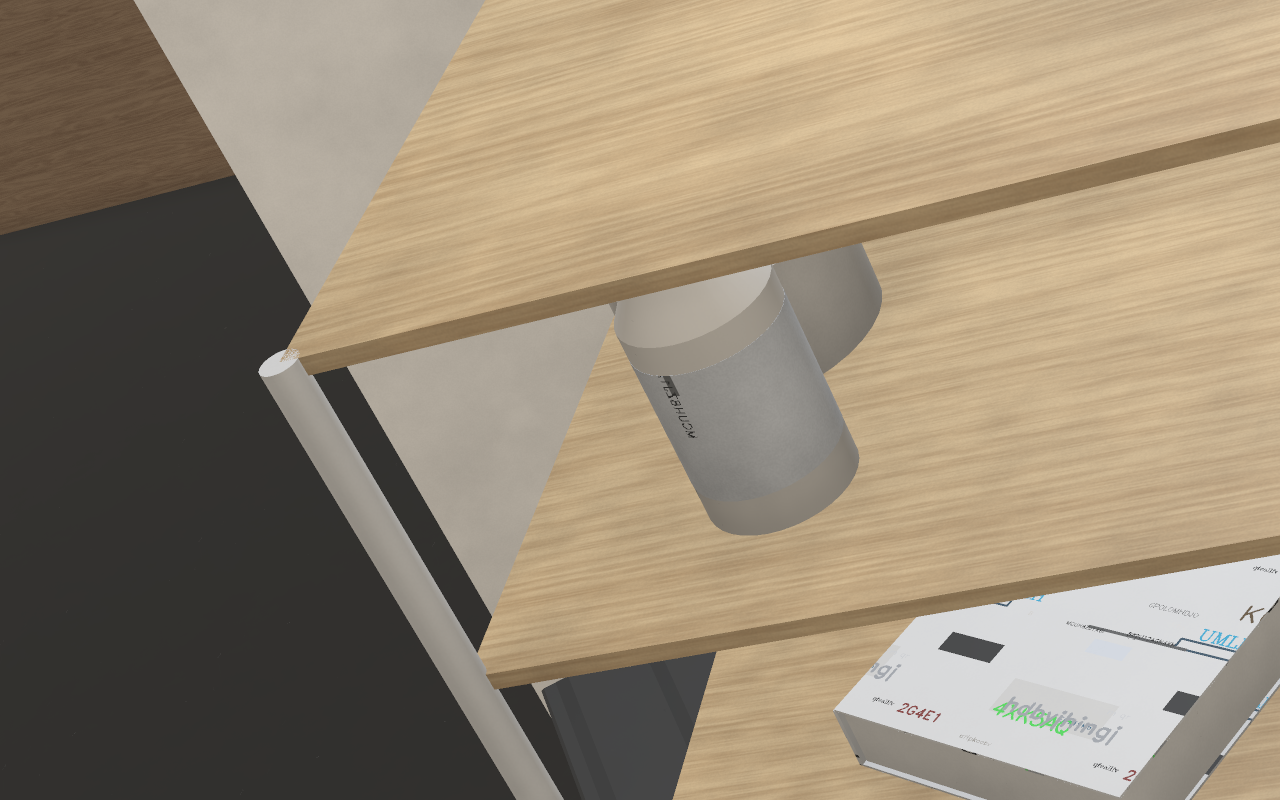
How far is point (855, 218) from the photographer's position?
2.266 ft

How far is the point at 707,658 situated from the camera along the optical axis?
1.26m

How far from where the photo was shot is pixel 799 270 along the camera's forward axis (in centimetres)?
87.6

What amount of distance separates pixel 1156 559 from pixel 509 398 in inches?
24.05

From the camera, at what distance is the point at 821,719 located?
955 millimetres

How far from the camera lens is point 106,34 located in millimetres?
4134

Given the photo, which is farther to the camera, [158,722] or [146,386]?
[146,386]

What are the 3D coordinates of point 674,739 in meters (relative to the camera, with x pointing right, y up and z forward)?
(0.017, -0.164, 1.216)

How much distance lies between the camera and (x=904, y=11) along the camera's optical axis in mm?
785

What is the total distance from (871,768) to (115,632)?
2363mm

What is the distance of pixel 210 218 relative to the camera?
4.13 m

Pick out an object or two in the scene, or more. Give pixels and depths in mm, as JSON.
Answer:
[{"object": "bottle", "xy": [740, 399], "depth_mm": 799}]

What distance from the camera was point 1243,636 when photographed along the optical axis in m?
0.85

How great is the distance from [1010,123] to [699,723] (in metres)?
0.36

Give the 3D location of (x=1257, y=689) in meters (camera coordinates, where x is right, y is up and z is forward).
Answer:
(0.211, -0.099, 0.861)

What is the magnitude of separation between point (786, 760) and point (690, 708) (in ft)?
0.94

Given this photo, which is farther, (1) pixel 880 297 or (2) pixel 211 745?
(2) pixel 211 745

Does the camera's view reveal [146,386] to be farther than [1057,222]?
Yes
